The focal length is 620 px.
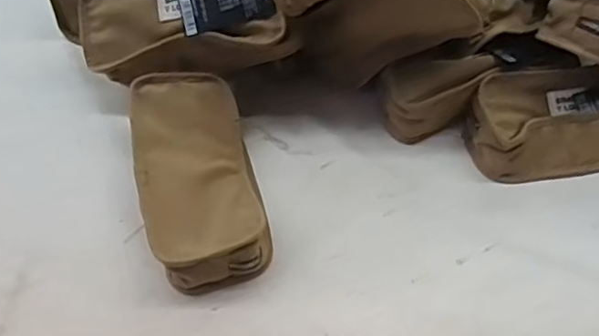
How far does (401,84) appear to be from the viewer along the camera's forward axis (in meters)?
0.55

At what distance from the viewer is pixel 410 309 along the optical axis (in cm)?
48.0

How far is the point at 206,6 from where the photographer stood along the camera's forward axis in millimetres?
533

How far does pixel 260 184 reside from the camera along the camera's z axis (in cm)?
54.7

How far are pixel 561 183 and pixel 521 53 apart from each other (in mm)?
126

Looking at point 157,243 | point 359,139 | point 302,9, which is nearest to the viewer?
point 157,243

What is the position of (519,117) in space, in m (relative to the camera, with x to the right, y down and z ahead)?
(0.199, -0.046, 0.553)

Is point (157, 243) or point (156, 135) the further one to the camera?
point (156, 135)

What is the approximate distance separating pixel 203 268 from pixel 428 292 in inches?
6.92

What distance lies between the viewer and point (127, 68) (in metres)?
0.58

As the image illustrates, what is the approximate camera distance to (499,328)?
46.6 cm

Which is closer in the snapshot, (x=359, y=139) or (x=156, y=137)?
(x=156, y=137)

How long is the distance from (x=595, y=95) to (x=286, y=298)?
13.65 inches

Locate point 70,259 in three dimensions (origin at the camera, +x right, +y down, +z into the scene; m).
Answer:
(-0.181, 0.073, 0.506)

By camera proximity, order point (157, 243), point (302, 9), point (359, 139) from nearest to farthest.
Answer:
point (157, 243) < point (302, 9) < point (359, 139)

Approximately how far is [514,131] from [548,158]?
0.160 feet

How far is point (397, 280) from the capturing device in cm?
49.4

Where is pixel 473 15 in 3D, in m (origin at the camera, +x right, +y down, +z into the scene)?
(0.135, -0.119, 0.477)

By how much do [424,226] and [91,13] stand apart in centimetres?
34.7

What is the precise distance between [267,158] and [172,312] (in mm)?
161

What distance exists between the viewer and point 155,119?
0.52 m

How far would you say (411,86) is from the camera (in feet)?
1.81
